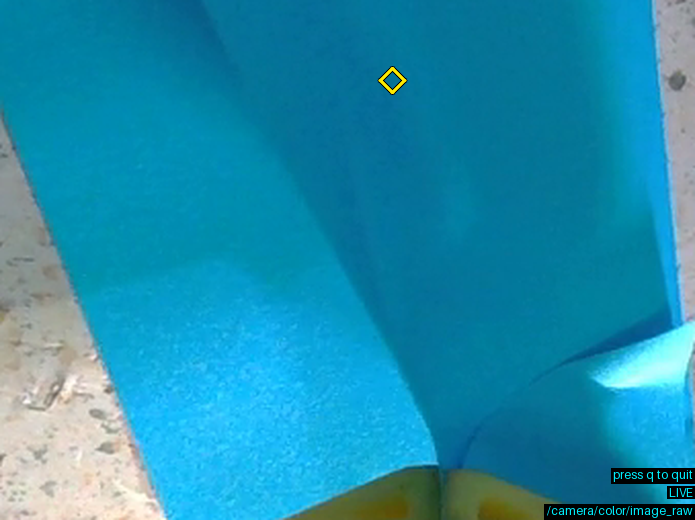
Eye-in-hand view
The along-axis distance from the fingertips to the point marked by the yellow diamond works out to 1.6 inches.
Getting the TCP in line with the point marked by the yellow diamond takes 0.3 inches left and 1.6 inches up.
